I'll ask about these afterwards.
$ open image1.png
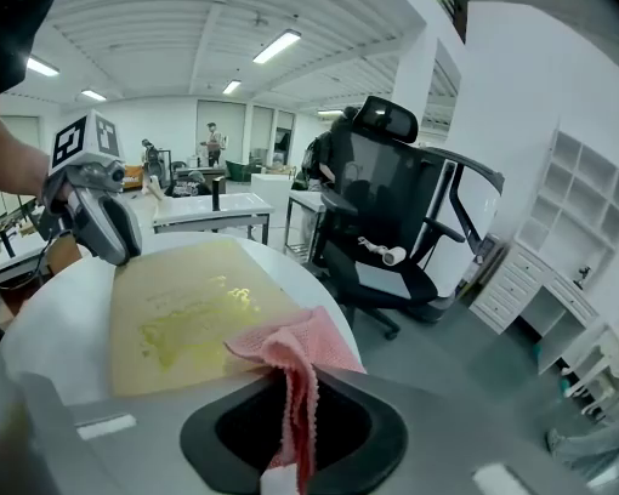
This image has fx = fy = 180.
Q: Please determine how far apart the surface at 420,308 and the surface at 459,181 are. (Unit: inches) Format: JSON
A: {"estimate_in": 34.0}
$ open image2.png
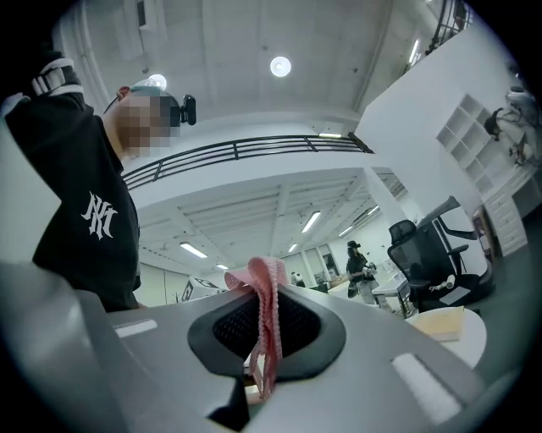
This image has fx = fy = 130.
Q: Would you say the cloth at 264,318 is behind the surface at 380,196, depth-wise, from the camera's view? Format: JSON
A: {"estimate": false}
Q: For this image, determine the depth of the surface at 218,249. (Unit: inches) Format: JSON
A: {"estimate_in": 152.3}
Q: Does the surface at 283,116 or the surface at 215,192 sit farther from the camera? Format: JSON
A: {"estimate": "surface at 283,116"}
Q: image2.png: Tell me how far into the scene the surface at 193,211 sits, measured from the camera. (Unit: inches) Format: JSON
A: {"estimate_in": 85.6}
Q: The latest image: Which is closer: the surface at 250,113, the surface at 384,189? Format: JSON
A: {"estimate": "surface at 384,189"}
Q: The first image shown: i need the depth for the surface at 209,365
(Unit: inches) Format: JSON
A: {"estimate_in": 3.8}
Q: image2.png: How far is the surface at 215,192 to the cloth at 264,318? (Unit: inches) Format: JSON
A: {"estimate_in": 72.4}
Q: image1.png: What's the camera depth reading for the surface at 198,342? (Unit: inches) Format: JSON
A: {"estimate_in": 4.3}
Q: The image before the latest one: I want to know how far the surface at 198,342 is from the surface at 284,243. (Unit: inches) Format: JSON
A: {"estimate_in": 73.6}
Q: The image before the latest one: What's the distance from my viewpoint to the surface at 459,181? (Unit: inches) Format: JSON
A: {"estimate_in": 34.3}
